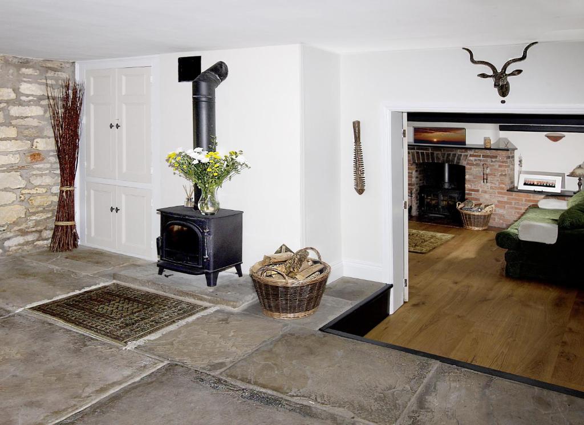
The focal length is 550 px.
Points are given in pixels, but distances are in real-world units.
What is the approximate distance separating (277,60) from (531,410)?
10.3 feet

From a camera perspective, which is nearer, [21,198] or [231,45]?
[231,45]

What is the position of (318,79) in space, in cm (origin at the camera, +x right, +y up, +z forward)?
(23, 114, 465)

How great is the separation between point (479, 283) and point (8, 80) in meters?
5.44

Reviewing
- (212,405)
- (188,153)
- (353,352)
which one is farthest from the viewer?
(188,153)

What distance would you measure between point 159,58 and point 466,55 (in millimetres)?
2780

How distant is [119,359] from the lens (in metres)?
3.33

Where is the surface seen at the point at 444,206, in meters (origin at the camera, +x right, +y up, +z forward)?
(2.85, 0.11, 10.20)

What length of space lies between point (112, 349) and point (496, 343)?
3.02 meters

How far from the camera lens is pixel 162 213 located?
15.4 feet

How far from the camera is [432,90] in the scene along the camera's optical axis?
4512 millimetres

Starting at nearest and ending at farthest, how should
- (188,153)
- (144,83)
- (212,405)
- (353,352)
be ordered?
1. (212,405)
2. (353,352)
3. (188,153)
4. (144,83)

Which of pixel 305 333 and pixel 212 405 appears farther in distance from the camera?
pixel 305 333

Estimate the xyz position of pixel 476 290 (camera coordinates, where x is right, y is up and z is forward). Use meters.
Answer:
(2.02, -0.85, 5.97)

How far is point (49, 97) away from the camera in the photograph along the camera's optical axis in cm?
574

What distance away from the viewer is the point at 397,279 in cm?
516

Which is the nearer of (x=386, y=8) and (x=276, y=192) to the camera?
(x=386, y=8)

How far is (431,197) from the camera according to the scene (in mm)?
10297

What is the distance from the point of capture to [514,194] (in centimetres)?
952

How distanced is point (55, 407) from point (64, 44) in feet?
10.4

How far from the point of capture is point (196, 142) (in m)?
4.68

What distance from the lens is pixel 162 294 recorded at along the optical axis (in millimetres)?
4523

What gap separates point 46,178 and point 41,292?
5.84ft
